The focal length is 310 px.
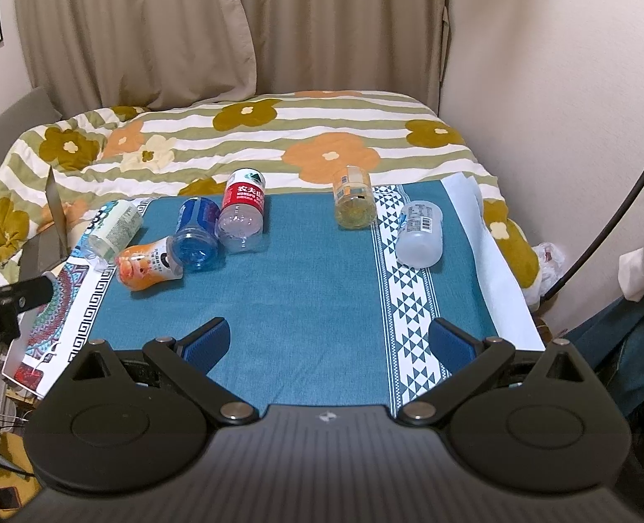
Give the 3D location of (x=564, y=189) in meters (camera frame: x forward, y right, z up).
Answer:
(0.637, 0.657, 0.188)

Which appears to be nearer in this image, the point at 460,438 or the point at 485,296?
the point at 460,438

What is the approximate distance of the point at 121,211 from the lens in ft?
1.318

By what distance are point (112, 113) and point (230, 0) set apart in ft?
2.705

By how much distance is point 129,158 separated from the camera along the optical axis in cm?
96.7

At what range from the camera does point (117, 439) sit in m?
0.042

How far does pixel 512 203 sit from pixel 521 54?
0.506m

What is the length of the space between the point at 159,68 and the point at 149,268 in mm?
1356

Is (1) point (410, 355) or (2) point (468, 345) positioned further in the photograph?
(1) point (410, 355)

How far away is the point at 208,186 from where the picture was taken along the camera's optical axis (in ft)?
2.696

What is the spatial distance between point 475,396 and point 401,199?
0.443m

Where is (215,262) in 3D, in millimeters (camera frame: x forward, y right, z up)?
(405, -145, -2)

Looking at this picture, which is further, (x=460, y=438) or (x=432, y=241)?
(x=432, y=241)

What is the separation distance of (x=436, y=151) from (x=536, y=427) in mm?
949

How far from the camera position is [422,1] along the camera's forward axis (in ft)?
3.153

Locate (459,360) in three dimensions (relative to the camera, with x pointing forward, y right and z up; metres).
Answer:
(0.103, 0.051, -0.037)

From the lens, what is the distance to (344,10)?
1.031 m

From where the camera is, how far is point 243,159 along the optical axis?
89.2cm

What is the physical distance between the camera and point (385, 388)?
29.4cm

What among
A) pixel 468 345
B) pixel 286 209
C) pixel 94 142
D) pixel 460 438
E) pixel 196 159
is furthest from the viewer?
pixel 94 142

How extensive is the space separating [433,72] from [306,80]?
0.604 metres

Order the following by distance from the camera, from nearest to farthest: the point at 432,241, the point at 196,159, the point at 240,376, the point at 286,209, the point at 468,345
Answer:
the point at 468,345 → the point at 240,376 → the point at 432,241 → the point at 286,209 → the point at 196,159

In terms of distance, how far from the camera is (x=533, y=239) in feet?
2.641
